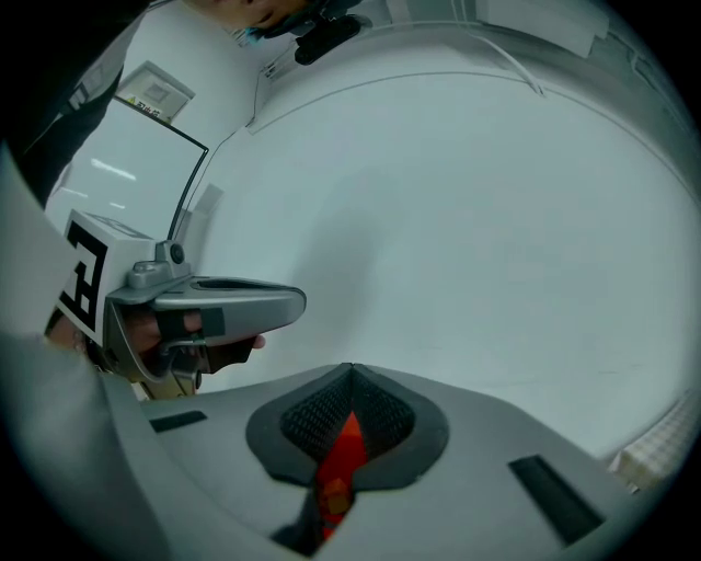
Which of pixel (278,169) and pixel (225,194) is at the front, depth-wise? Pixel (278,169).
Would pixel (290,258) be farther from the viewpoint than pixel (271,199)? Nope.
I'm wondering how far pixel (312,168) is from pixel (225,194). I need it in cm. Approx. 63.8 cm.
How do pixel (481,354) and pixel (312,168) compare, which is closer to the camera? Pixel (481,354).
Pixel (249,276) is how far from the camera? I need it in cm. Approx. 52.5 cm.
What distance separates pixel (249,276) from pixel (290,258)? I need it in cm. Approx. 19.8 cm.
